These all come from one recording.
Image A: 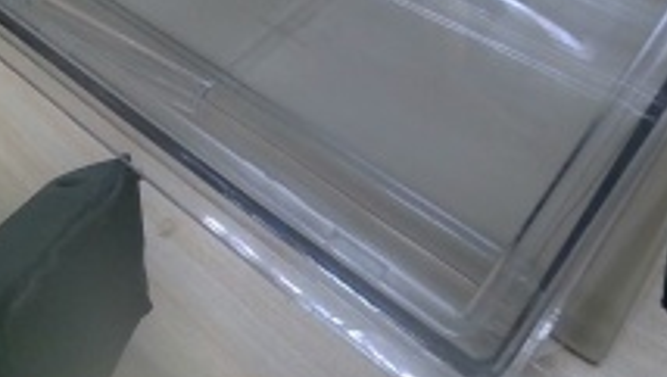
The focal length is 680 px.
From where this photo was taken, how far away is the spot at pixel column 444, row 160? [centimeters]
~19.5 centimeters.
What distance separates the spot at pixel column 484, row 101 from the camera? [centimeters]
~20.6 centimeters.
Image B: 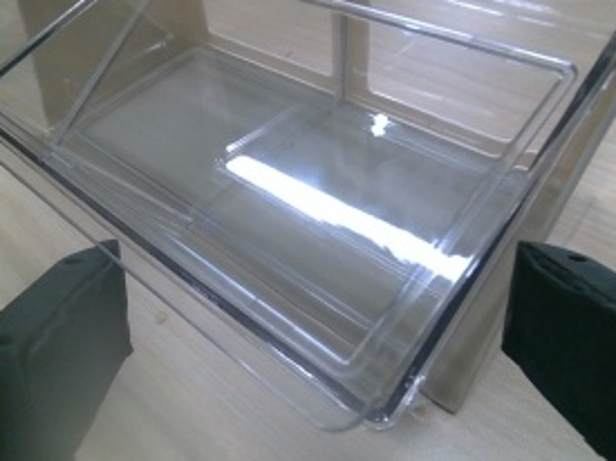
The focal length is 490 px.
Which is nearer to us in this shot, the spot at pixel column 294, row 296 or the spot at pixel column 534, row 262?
The spot at pixel column 534, row 262.
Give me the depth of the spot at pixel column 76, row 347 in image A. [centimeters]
~8.0 centimeters.
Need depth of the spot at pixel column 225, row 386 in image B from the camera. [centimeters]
~17.9 centimeters.
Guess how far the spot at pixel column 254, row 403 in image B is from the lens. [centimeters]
~17.4 centimeters.
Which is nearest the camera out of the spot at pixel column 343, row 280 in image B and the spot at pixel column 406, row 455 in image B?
The spot at pixel column 406, row 455 in image B.
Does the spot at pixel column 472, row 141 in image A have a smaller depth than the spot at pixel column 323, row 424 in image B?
No.
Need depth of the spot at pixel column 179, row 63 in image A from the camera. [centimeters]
~23.1 centimeters.
